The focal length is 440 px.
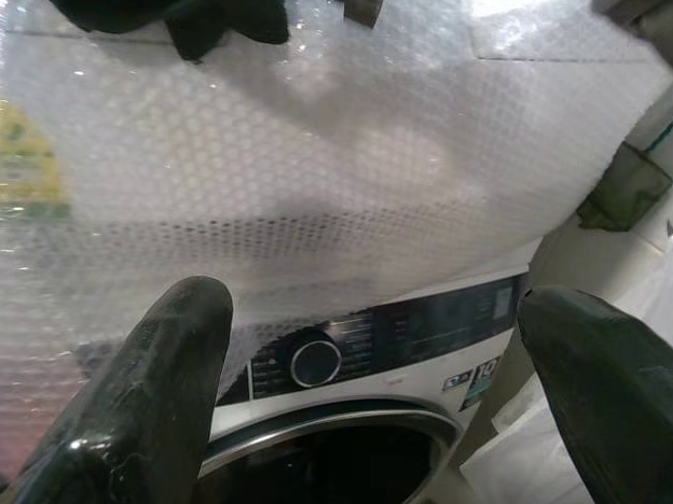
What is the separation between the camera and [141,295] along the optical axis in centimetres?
27.2

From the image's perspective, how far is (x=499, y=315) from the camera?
0.497 meters

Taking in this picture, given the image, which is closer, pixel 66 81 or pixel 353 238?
pixel 66 81

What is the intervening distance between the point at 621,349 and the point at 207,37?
0.185 metres

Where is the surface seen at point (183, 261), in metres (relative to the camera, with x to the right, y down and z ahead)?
(-0.095, 0.006, 0.269)

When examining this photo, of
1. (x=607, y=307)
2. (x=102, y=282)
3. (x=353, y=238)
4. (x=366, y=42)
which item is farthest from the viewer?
(x=353, y=238)

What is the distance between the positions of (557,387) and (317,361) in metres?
0.320

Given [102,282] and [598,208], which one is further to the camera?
[598,208]

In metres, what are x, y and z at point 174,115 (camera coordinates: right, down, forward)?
(-0.079, -0.066, 0.209)

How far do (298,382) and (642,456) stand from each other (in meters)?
0.360

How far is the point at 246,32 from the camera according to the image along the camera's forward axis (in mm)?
178

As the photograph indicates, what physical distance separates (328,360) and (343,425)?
3.99 inches

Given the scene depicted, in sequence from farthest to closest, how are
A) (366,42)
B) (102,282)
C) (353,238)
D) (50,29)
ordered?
1. (353,238)
2. (102,282)
3. (366,42)
4. (50,29)

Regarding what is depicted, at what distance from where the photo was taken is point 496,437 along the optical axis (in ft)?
1.833

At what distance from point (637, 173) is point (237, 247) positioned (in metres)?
0.442

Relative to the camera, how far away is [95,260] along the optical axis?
243 millimetres

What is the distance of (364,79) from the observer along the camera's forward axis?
0.228 meters

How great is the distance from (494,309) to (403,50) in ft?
1.131

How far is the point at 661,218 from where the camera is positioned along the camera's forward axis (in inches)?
17.78

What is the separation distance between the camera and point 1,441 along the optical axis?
0.244 metres

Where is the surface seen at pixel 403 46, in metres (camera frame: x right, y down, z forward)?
(0.036, -0.110, 0.229)

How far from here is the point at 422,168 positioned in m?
0.274
